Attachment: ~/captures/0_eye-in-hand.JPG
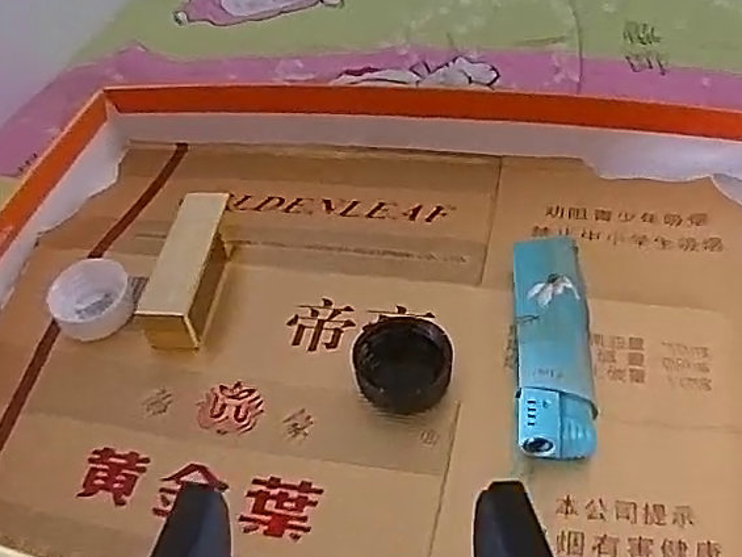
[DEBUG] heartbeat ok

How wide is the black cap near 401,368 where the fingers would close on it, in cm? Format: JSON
{"answer_cm": 3.1}
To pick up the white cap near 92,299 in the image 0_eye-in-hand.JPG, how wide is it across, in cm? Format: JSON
{"answer_cm": 3.2}
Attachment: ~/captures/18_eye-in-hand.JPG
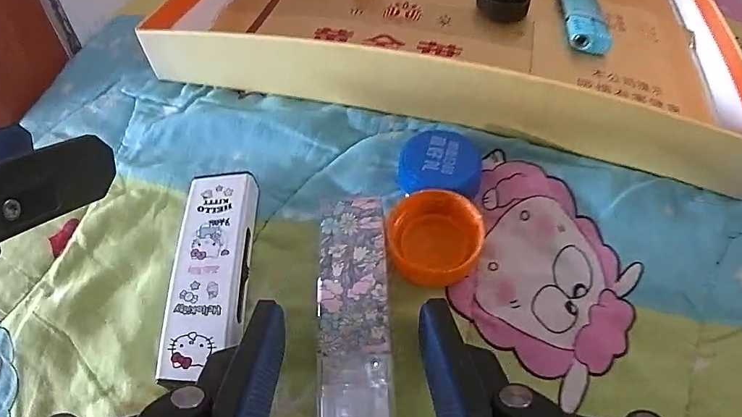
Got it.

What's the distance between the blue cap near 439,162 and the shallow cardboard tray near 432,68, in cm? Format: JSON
{"answer_cm": 3.5}
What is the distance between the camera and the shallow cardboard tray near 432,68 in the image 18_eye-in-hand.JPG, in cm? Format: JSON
{"answer_cm": 15.5}
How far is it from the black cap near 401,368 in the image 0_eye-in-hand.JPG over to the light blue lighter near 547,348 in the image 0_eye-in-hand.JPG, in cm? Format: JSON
{"answer_cm": 4.5}
